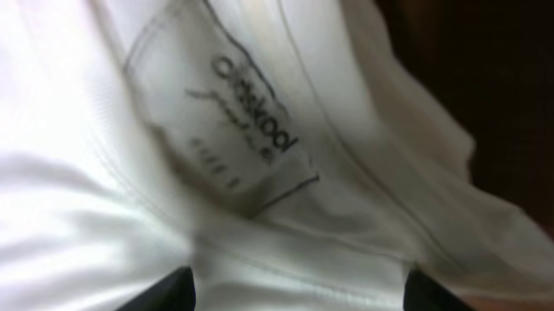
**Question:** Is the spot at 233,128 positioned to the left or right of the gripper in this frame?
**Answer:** left

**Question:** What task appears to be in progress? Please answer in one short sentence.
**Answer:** The gripper appears to be handling a piece of clothing.

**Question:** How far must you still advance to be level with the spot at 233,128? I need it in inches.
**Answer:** 1.1

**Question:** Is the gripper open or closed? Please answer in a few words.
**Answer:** It appears open.

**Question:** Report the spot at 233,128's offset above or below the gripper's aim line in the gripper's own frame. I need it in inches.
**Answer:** up 1.7

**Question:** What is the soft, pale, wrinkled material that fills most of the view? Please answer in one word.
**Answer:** Fabric

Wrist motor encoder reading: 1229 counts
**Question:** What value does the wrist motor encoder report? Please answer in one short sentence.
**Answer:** The wrist motor encoder reports 1229 counts.

